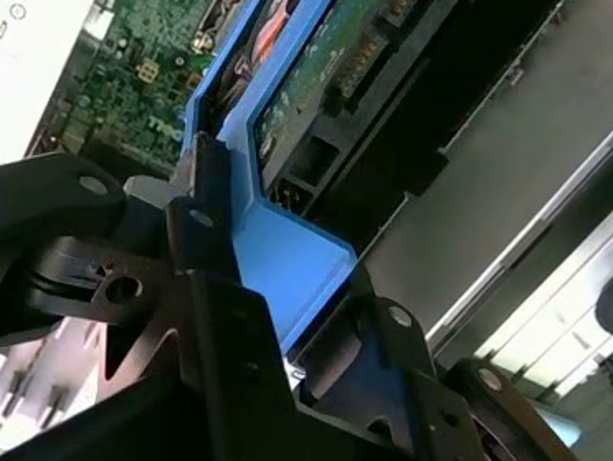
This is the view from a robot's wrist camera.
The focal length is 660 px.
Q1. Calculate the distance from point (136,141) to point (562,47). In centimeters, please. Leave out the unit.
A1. 27.6

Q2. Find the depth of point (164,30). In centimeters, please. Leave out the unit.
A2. 41.1

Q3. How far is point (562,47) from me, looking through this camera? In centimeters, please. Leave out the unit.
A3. 42.0

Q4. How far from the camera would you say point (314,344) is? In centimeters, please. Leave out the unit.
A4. 13.4

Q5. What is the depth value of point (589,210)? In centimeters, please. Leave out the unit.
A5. 33.5

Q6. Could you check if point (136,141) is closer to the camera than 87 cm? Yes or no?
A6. yes

